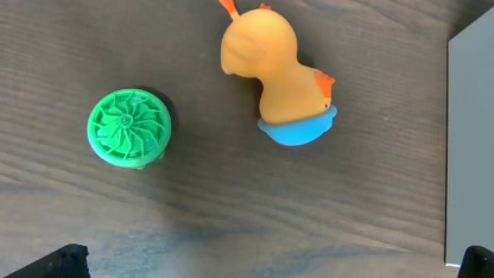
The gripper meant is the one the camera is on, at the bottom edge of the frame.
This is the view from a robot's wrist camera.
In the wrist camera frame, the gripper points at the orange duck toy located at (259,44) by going up.
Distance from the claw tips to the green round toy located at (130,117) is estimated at 17.8 centimetres.
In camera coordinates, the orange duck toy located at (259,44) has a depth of 25.1 centimetres.
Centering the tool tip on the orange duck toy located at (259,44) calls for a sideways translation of 0.6 centimetres left.
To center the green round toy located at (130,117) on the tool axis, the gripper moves 8.7 centimetres left and 2.8 centimetres down.
